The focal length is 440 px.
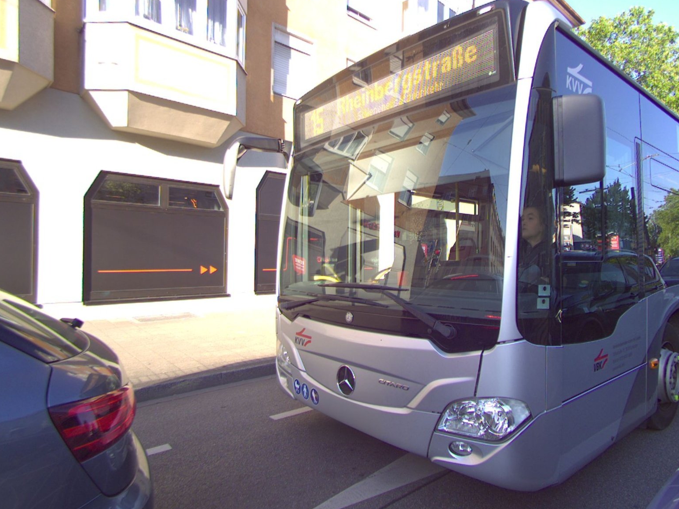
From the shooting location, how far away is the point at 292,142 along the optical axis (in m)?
4.12

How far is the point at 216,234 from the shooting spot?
9.92 m

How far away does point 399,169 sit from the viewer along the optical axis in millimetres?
3166

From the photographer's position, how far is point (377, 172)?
10.9ft

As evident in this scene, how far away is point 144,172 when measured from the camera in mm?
8798

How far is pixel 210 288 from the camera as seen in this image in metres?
9.85

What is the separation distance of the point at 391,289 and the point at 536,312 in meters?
2.70

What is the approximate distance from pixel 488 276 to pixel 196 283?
8.25m

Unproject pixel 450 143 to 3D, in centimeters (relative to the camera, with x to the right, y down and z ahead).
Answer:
(73, -70, 286)

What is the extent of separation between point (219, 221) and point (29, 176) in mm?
3599

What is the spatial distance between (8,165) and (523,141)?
324 inches

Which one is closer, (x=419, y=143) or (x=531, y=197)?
(x=531, y=197)

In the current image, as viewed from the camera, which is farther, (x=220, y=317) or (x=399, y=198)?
(x=220, y=317)

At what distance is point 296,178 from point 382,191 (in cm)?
94

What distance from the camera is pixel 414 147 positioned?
308cm

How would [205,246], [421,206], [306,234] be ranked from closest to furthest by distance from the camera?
[421,206], [306,234], [205,246]

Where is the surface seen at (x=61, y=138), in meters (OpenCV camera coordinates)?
(-4.98, -2.00, 7.85)

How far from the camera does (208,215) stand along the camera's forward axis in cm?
980

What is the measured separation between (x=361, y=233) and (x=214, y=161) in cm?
614

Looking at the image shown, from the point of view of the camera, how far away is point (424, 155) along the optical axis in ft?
9.85

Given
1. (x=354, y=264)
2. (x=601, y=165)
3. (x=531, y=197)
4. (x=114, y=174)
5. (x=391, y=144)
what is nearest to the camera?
(x=531, y=197)

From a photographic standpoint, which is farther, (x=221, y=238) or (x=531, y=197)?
(x=221, y=238)

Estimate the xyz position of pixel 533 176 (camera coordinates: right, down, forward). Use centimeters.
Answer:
(104, -40, 232)
